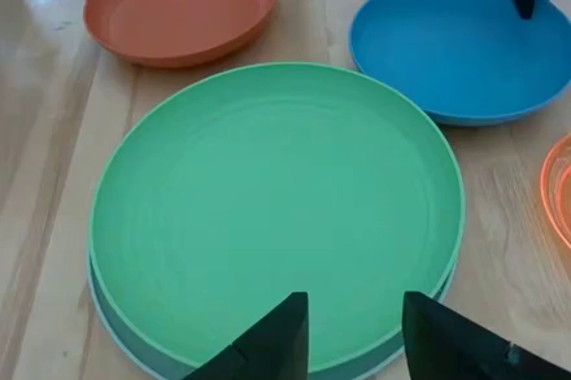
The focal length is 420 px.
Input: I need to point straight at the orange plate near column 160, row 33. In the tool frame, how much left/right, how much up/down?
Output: It's 0.169 meters left and 0.102 meters up.
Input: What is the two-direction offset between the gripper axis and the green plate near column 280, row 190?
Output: You'd move 0.036 meters left and 0.022 meters down.
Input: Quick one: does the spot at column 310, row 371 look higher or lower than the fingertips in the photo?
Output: The spot at column 310, row 371 is lower in the photo.
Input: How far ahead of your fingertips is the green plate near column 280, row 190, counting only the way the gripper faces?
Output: Roughly 0.212 meters.
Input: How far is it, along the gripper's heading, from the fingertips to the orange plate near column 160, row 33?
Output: Looks like 0.379 meters.
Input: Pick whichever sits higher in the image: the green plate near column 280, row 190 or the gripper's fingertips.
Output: The green plate near column 280, row 190 is higher in the image.
